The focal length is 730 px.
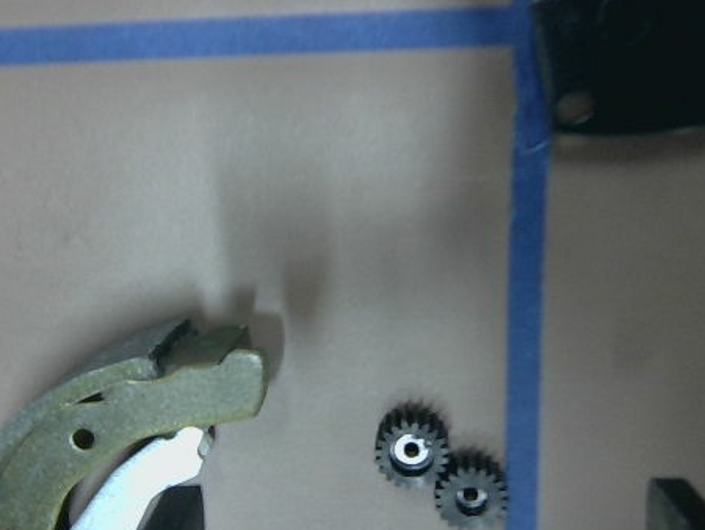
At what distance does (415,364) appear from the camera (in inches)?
8.40

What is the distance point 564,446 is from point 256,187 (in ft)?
0.386

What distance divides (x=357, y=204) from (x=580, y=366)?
0.079m

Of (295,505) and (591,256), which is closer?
(591,256)

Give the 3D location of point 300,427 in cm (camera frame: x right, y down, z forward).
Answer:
(-1.6, 4.9, 22.1)

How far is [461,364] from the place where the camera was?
212 mm

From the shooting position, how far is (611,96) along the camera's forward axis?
0.594 feet

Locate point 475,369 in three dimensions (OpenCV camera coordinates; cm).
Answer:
(3.6, 3.0, 21.2)

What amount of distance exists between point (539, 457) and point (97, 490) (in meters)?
0.134

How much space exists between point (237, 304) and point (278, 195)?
0.035 metres

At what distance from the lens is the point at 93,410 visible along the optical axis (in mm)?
205

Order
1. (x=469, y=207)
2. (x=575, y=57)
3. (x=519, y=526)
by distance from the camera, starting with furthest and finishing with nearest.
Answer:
1. (x=519, y=526)
2. (x=469, y=207)
3. (x=575, y=57)

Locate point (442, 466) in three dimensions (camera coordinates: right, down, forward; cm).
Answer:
(2.7, 5.9, 21.7)

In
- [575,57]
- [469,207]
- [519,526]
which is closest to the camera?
[575,57]

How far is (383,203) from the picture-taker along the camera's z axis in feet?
0.664

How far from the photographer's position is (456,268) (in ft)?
0.673

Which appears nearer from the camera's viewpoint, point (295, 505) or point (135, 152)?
point (135, 152)

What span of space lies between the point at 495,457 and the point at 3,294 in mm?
154

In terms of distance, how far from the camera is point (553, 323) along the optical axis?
0.679 ft

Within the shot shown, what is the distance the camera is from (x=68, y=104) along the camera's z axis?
203 millimetres

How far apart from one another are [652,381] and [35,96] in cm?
19.3

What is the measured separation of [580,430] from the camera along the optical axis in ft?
0.703

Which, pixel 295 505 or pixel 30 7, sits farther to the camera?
pixel 295 505
